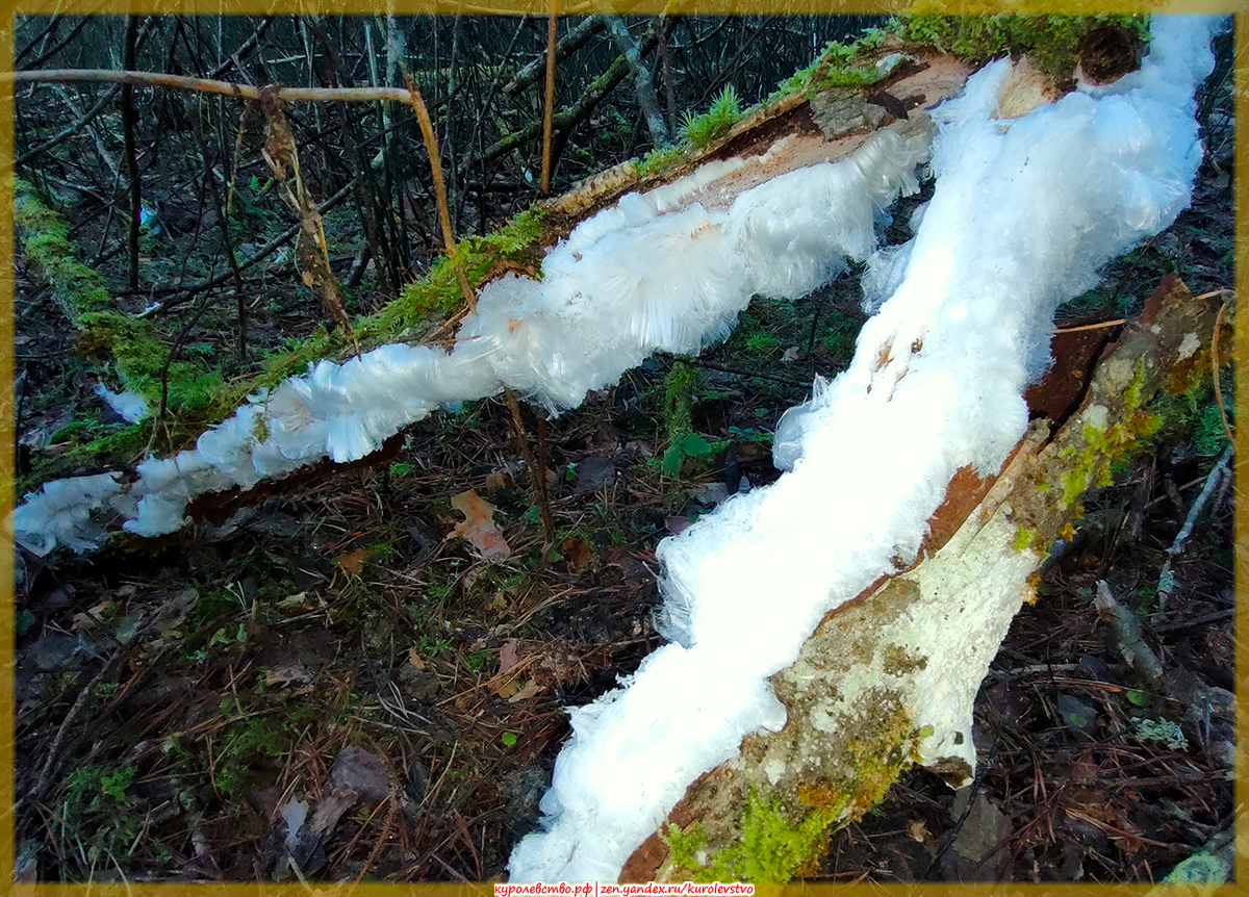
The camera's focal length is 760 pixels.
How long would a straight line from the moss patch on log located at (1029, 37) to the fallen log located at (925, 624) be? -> 35.4 centimeters
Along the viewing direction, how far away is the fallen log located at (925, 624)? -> 43.8 centimeters
